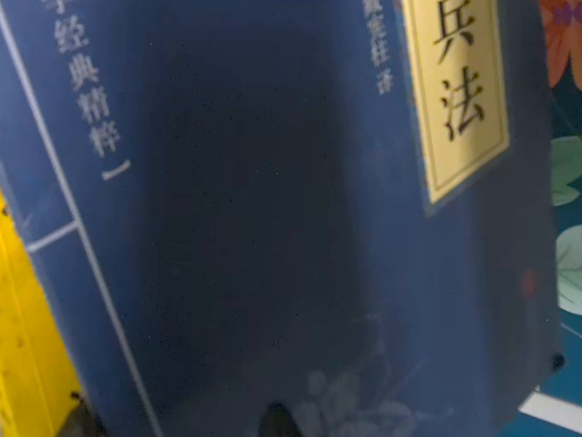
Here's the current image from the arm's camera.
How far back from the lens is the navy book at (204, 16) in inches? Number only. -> 3.6
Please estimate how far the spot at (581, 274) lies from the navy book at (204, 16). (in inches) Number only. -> 11.8
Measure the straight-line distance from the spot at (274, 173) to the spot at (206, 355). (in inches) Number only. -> 1.3
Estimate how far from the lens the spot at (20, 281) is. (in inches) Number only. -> 4.5
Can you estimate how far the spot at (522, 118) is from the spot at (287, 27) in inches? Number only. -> 3.3
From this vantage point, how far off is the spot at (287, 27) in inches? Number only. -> 4.0
